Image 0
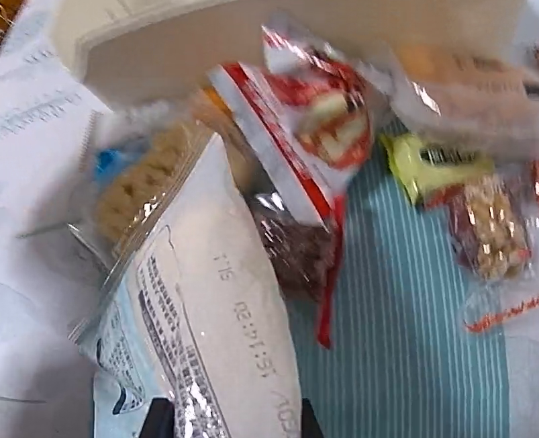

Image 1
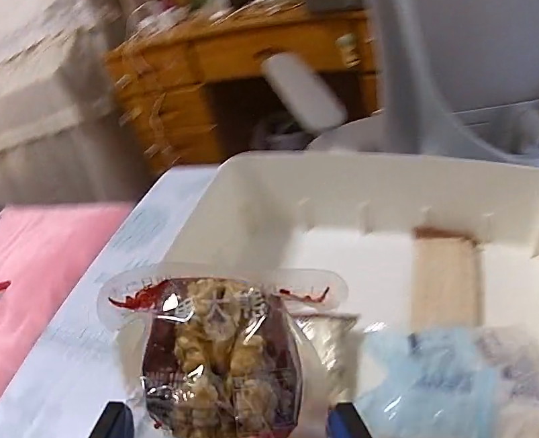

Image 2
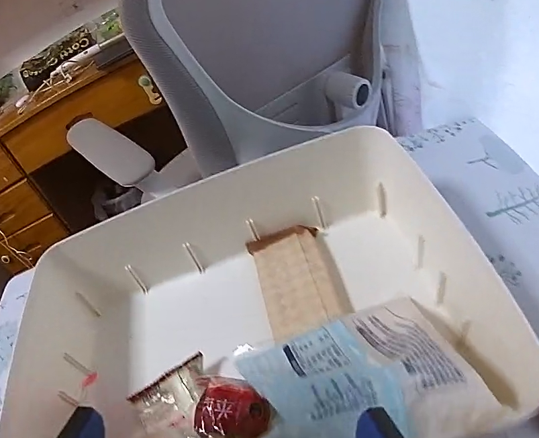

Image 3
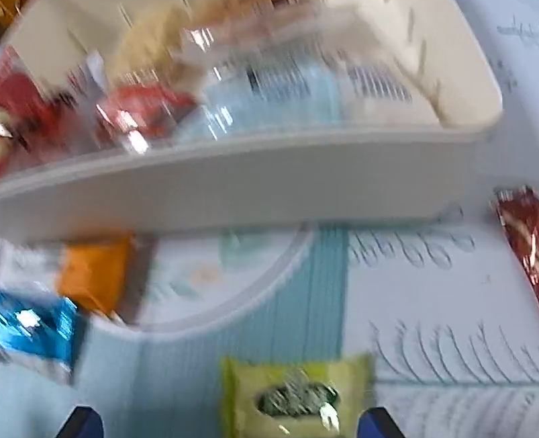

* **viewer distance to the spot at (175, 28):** 0.298 m.
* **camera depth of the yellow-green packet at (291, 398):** 0.169 m.
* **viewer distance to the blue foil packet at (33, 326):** 0.217 m.
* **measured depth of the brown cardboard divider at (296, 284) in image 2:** 0.318 m.
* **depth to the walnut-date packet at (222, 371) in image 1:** 0.111 m.
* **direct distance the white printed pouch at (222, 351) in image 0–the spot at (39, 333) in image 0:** 0.196 m.
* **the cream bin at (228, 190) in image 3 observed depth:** 0.193 m.
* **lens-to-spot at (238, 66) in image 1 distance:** 1.184 m.
